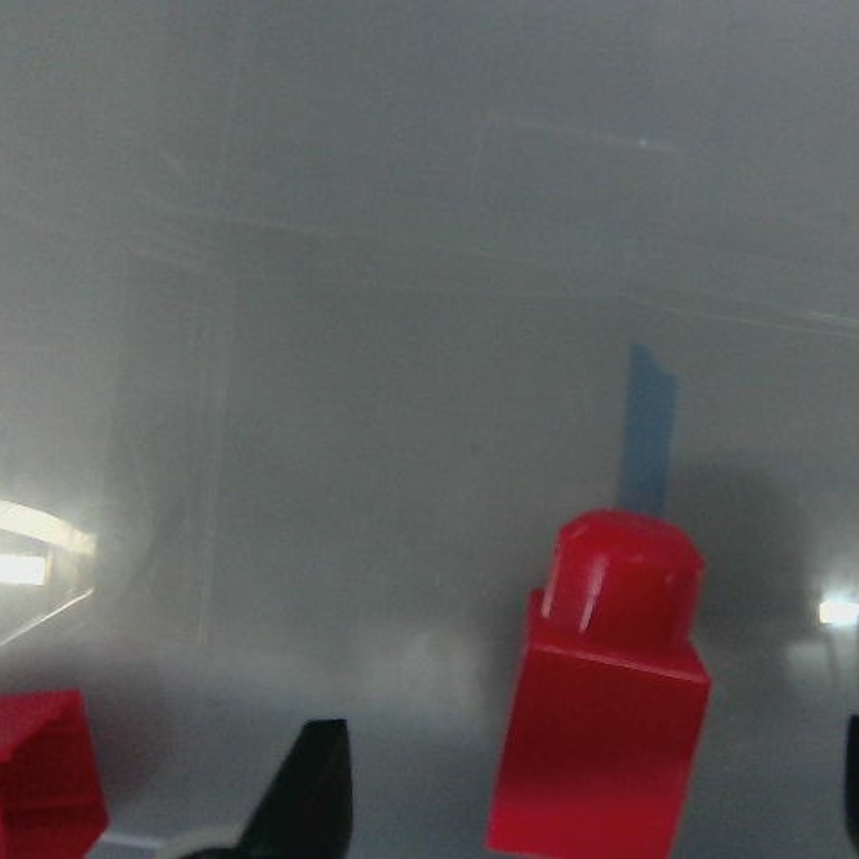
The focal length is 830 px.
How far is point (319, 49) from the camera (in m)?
0.16
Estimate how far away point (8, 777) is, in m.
0.15
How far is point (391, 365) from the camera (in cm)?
16.6
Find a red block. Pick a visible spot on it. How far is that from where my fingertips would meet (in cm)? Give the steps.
Where the fingertips would meet: pixel (602, 730), depth ≈ 16.0 cm
Red block: pixel (611, 698), depth ≈ 13.8 cm
Forward = object depth − fingertip depth = 13.8 − 16.0 = -2.2 cm
Right of the fingertips ≈ 0.0 cm
Down from the fingertips ≈ -1.3 cm
Straight-line distance = √(forward² + right² + down²) = √((-2.2)² + 0.0² + (-1.3)²) = 2.6 cm
